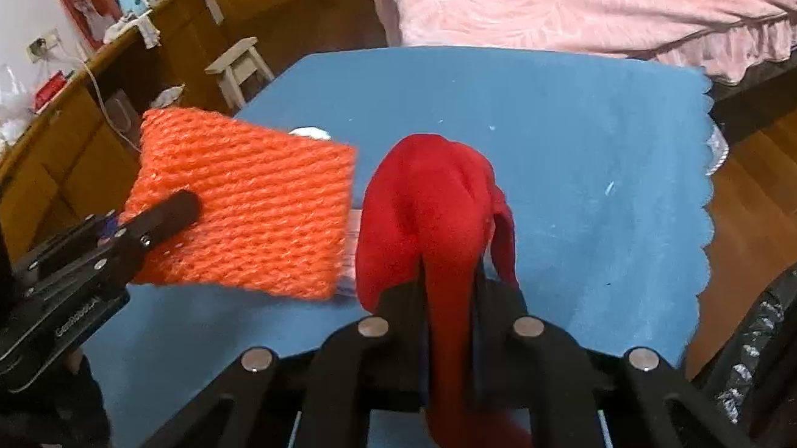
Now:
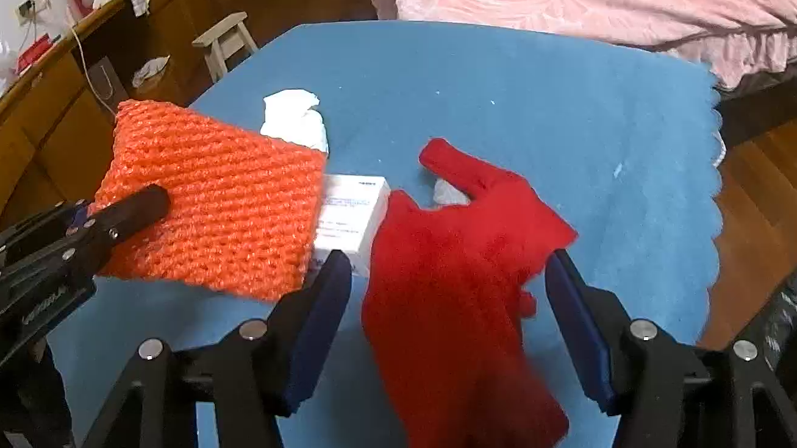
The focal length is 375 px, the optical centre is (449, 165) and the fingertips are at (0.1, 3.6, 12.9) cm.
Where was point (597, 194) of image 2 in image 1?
[588, 211]
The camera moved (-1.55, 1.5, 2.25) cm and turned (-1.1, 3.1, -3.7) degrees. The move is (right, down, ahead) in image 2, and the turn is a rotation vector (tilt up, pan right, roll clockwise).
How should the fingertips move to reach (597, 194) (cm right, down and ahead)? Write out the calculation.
In image 1: (588, 211)
Lens distortion: small
Without the rotation = (588, 211) rotated by (1.1, -3.1, 3.7) degrees = (562, 211)
Shift in x = 562 - 597 = -35 px
Pixels from centre = 562 - 449 = 113 px
Depth = (focal length * move right - pixels from centre * move ahead) / shift = (375 * (-1.55) - 113 * 2.25) / (-35) = (-581.25 - 254.25) / (-35) = -835.5 / (-35) = 23.9 cm
Right of the camera ≈ 10.0 cm
Down from the camera ≈ 1.9 cm
Offset = (right, down, depth) - fingertips = (10.0, 1.9, 23.9) - (0.1, 3.6, 12.9) = (9.9, -1.7, 11.0) cm
Would the fingertips close on that exact spot? no
